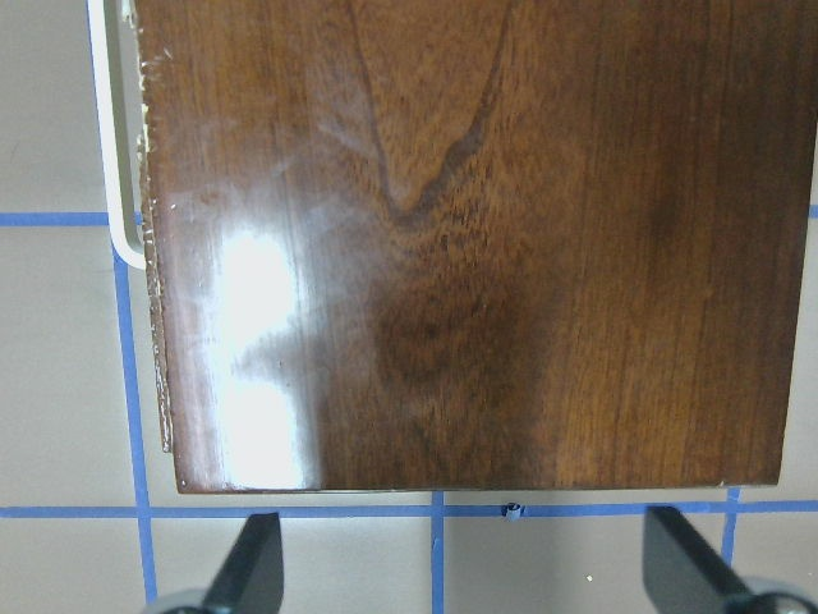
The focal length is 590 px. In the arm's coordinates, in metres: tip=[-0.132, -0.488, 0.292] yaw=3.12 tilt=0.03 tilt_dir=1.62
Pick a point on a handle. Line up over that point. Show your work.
Handle: pixel (123, 216)
Where the gripper would land: (443, 418)
Offset right in the image ~ -0.152 m
Offset up in the image ~ 0.087 m
Image right, in the arm's axes = (cos(yaw), sin(yaw)) = (cos(3.12), sin(3.12)) = (-1.000, 0.022)
Image up, in the arm's axes = (-sin(yaw), cos(yaw)) = (-0.022, -1.000)
Move = offset right * image right + offset up * image up = -0.152 * (-1.000, 0.022) + 0.087 * (-0.022, -1.000) = (0.150, -0.090) m
Target = tip + move = (-0.132, -0.488) + (0.150, -0.090) = (0.018, -0.578) m
Length of the move = sqrt(0.150**2 + (-0.090)**2) = 0.175 m
Lined up before moving (within 0.02 m)? 0.175 >= 0.02, so no
